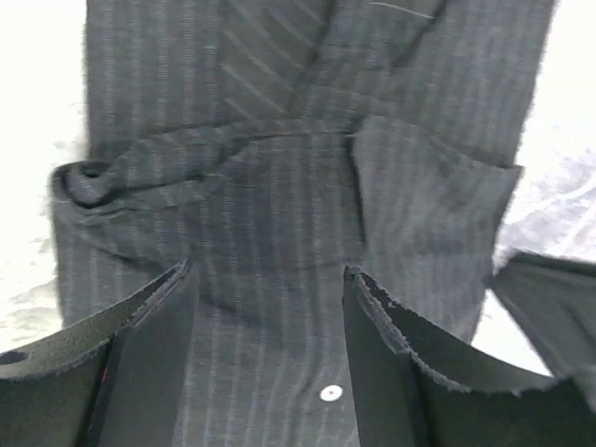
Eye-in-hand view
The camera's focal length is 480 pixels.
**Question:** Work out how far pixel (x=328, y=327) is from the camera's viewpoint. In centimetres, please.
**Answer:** Approx. 26.9 cm.

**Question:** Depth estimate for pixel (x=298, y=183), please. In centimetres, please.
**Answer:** Approx. 25.6 cm.

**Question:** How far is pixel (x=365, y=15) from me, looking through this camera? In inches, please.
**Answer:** Approx. 9.2 in.

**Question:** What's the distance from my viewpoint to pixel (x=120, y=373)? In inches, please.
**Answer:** Approx. 3.3 in.

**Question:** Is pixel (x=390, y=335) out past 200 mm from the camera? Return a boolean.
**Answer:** False

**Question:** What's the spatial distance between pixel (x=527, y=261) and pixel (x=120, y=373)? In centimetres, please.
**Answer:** Approx. 23.1 cm.

